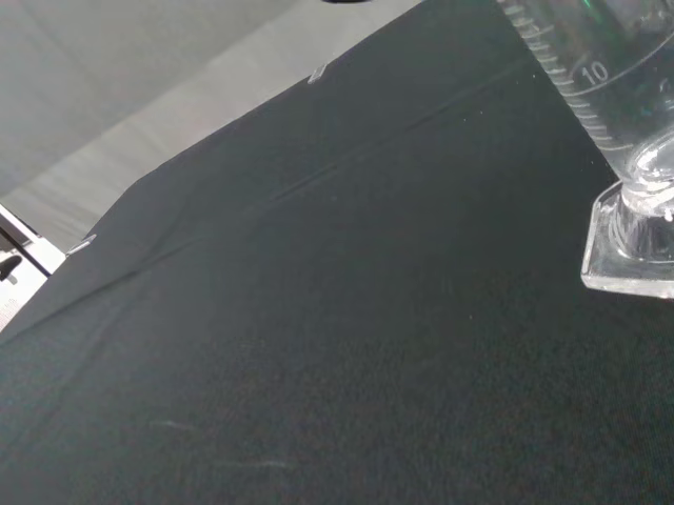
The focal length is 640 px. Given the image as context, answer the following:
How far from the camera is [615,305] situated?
0.675 feet

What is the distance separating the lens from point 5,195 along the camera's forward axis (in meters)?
2.170

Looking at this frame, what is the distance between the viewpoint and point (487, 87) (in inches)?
16.08

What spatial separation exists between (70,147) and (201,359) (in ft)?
6.150

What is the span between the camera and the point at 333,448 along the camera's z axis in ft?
0.763

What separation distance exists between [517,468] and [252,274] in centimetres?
25.1

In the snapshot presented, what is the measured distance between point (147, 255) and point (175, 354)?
0.225m

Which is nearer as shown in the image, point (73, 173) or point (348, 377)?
point (348, 377)

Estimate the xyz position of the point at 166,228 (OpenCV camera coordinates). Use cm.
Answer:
(-16.5, -2.4, 61.5)

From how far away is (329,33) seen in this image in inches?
62.02

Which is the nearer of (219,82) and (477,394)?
(477,394)

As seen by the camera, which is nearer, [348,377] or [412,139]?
[348,377]

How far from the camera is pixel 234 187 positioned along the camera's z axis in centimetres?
58.8

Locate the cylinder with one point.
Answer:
[606,100]

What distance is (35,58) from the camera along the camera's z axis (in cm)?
182.7

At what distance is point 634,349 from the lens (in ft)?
0.618

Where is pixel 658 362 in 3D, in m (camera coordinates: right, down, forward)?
(0.088, 0.030, 0.180)

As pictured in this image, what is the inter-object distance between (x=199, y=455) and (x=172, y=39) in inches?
64.21
